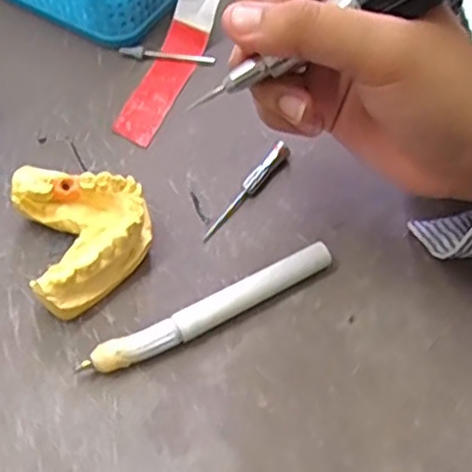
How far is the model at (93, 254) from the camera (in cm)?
29.2
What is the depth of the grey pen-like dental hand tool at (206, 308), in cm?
28.5
